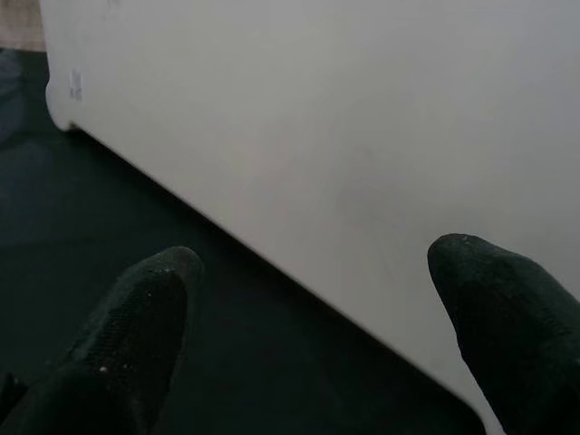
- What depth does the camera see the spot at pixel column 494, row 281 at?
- 75 mm
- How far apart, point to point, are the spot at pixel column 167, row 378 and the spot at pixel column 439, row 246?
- 73 mm
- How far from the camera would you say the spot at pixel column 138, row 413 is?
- 63 mm
